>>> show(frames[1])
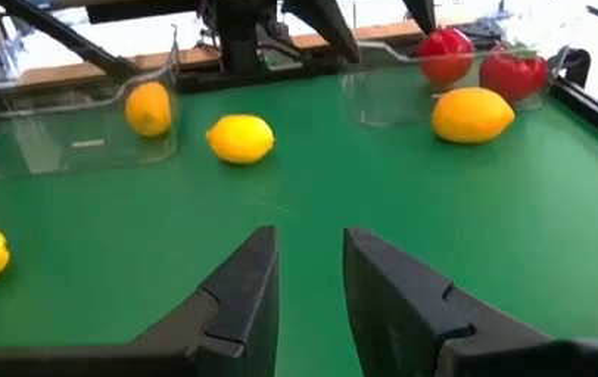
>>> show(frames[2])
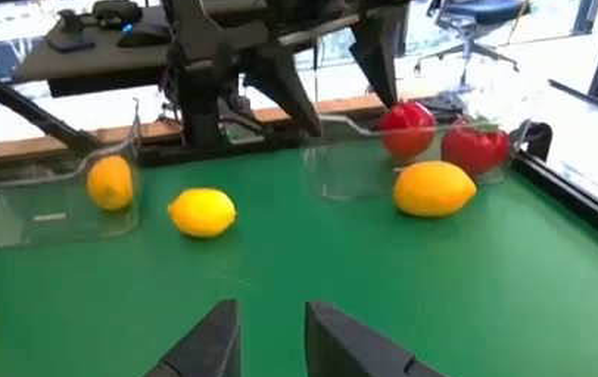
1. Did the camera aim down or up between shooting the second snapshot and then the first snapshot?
down
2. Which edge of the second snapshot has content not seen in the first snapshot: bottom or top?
top
